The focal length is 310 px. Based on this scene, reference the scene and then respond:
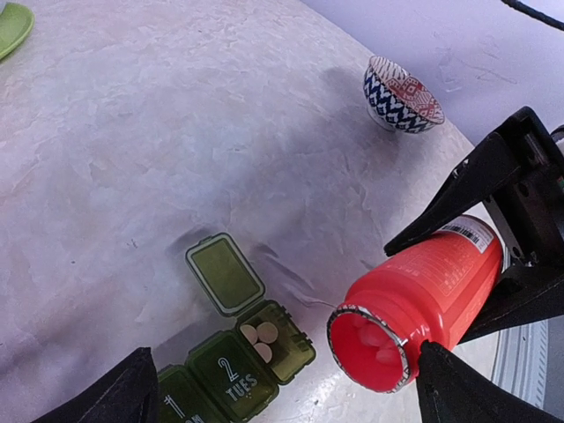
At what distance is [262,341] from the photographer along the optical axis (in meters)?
0.145

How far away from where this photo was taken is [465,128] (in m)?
0.577

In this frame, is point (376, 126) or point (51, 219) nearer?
point (51, 219)

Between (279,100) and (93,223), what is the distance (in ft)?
0.686

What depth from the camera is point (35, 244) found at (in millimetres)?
132

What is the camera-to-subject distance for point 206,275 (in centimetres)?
15.1

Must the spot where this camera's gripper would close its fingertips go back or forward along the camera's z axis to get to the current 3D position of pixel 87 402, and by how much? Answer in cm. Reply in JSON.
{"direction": "back", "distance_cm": 3.7}

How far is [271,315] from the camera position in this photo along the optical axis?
153 mm

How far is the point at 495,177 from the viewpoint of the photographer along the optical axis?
124mm

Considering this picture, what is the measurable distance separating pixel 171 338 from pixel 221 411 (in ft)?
0.155

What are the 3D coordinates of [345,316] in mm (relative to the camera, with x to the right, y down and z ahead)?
(24, 40, 113)

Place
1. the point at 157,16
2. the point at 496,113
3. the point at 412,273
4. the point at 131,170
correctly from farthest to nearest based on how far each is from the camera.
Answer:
the point at 496,113
the point at 157,16
the point at 131,170
the point at 412,273

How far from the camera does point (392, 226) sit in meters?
0.267

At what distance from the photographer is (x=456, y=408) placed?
66mm

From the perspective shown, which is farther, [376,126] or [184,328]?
[376,126]

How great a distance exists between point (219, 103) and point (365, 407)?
0.257m

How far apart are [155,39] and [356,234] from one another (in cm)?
27.6

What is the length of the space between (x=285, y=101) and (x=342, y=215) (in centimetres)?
13.2

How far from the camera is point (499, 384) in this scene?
0.220 meters

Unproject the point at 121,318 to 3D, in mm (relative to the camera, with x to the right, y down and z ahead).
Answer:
(-82, 54, 137)

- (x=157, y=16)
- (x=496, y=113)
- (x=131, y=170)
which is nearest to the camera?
(x=131, y=170)

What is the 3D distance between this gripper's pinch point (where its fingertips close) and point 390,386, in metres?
0.044

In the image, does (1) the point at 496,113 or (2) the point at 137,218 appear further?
(1) the point at 496,113

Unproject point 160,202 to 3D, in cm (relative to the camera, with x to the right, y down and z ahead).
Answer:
(-7.5, -0.6, 18.2)

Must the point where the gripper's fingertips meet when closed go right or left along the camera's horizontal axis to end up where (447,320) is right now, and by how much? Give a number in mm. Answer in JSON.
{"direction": "right", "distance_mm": 59}

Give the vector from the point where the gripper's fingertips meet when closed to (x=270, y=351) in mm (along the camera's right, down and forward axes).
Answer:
(-7, 17, 48)

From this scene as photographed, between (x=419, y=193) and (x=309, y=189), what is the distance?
146 millimetres
